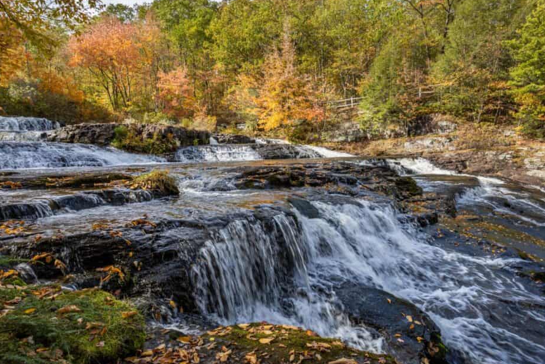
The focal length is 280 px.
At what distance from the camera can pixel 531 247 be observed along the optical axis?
20.9 ft

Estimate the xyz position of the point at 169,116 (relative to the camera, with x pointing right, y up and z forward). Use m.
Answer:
(-9.31, 5.91, 25.98)

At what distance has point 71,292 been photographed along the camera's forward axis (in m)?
2.64

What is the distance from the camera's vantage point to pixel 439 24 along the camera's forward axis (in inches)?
1075

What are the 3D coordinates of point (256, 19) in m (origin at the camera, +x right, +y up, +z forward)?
(-1.60, 16.76, 29.28)

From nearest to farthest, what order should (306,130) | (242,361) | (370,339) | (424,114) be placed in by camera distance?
(242,361) → (370,339) → (424,114) → (306,130)

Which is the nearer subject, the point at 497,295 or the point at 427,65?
the point at 497,295

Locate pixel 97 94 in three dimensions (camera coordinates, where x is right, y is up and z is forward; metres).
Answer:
(-18.31, 9.14, 30.41)

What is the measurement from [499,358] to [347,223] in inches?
137

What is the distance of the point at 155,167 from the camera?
12130 mm

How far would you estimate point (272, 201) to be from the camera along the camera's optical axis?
654 centimetres

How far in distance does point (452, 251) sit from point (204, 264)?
5684 mm

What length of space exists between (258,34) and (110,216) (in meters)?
29.3

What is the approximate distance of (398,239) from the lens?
6809mm

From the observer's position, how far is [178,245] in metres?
3.99

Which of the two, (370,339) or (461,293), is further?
(461,293)

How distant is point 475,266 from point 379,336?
140 inches

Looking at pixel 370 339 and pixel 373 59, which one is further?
pixel 373 59

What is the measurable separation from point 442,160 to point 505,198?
6.09 m

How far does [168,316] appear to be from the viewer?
3.12 meters

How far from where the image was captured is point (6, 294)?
221 centimetres

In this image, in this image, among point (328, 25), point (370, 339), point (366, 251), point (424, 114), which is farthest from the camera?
point (328, 25)

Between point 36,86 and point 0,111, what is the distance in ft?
10.1
